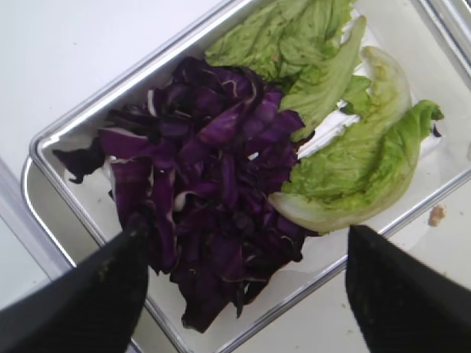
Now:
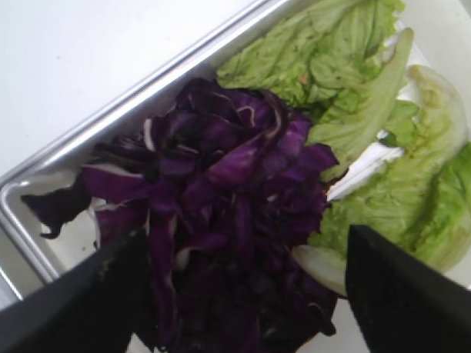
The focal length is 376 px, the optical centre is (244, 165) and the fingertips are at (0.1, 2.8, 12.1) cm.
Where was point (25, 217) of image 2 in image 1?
[56, 165]
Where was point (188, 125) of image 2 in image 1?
[183, 95]
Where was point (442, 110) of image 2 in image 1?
[389, 82]
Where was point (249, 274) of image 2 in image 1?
[233, 213]
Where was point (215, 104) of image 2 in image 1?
[204, 79]
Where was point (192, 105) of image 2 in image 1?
[186, 79]
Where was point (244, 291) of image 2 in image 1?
[229, 226]
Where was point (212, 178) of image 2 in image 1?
[203, 138]
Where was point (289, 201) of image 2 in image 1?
[267, 159]
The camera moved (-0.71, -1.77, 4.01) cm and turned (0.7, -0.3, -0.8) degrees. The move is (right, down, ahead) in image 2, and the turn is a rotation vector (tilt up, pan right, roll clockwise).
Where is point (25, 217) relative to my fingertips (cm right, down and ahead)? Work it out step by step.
In image 1: (56, 165)
Lens distortion: small
Without the rotation = (56, 165) rotated by (-0.7, 0.3, 0.8) degrees = (58, 167)
Disparity in y = 167 − 217 = -50 px
Pixels from centre = 167 − 165 = 2 px
Depth = (focal length × move down − pixels from centre × move ahead) ÷ disparity = (376 × (-1.77) − 2 × 4.01) ÷ (-50) = (-665.52 − 8.02) ÷ (-50) = -673.54 ÷ (-50) = 13.5 cm
Right of the camera = (x − centre x) × depth ÷ focal length = (25 − 244) × 13.5 ÷ 376 = -7.9 cm
Down from the camera = (y − centre y) × depth ÷ focal length = (217 − 165) × 13.5 ÷ 376 = 1.9 cm
Offset = (right, down, depth) − fingertips = (-7.9, 1.9, 13.5) − (0.1, 2.8, 12.1) = (-8.0, -0.9, 1.4) cm
Is that point where the fingertips would close? no
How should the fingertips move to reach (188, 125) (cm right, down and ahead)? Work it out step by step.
In image 1: (183, 95)
Lens distortion: small
Without the rotation = (183, 95) rotated by (-0.7, 0.3, 0.8) degrees = (186, 99)
Disparity in y = 99 − 125 = -26 px
Pixels from centre = 99 − 165 = -66 px
Depth = (focal length × move down − pixels from centre × move ahead) ÷ disparity = (376 × (-1.77) − (-66) × 4.01) ÷ (-26) = (-665.52 − (-264.66)) ÷ (-26) = -400.86 ÷ (-26) = 15.4 cm
Right of the camera = (x − centre x) × depth ÷ focal length = (188 − 244) × 15.4 ÷ 376 = -2.3 cm
Down from the camera = (y − centre y) × depth ÷ focal length = (125 − 165) × 15.4 ÷ 376 = -1.6 cm
Offset = (right, down, depth) − fingertips = (-2.3, -1.6, 15.4) − (0.1, 2.8, 12.1) = (-2.4, -4.4, 3.3) cm
Is that point where the fingertips would close? no
